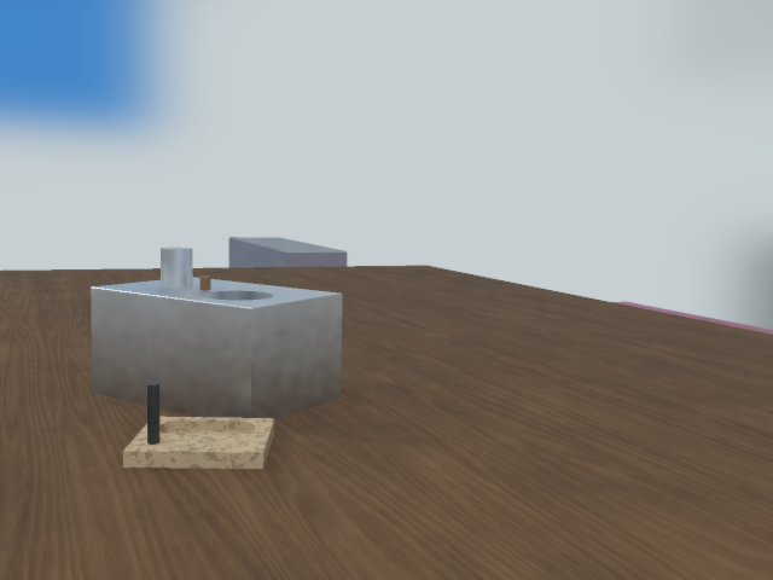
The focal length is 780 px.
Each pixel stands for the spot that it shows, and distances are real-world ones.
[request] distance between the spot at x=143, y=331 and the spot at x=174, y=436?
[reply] approx. 4 inches
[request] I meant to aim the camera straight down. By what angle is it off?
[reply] approx. 83°
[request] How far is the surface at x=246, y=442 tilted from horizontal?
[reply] approx. 0°
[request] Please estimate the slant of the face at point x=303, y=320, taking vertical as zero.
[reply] approx. 0°
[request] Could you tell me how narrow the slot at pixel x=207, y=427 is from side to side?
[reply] approx. 1 inch
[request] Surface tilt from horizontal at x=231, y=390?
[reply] approx. 90°
